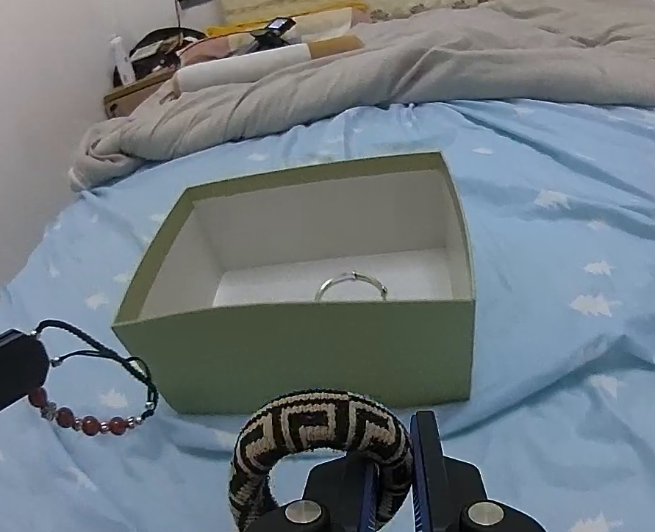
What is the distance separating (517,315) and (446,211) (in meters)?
0.112

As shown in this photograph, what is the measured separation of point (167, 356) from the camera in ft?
0.997

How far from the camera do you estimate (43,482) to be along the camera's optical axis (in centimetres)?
31.3

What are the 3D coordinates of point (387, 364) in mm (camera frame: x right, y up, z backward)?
(38, -63, -284)

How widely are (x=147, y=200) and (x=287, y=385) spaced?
20.21 inches

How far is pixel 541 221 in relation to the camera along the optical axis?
440mm

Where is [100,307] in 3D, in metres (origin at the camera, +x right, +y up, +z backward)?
(-0.279, -0.044, -0.502)

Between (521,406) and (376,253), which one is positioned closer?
(521,406)

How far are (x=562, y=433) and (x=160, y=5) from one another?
7.039ft

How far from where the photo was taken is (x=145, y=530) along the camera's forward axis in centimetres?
27.3

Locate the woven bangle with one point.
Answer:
(319, 428)

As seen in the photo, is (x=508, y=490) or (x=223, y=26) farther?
(x=223, y=26)

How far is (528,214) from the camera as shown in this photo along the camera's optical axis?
452mm

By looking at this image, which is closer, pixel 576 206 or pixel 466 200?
pixel 576 206

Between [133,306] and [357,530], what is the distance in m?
0.290

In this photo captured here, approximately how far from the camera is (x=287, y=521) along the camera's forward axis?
0.074 meters

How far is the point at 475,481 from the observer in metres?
0.084

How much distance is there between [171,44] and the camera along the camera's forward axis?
1.682 m
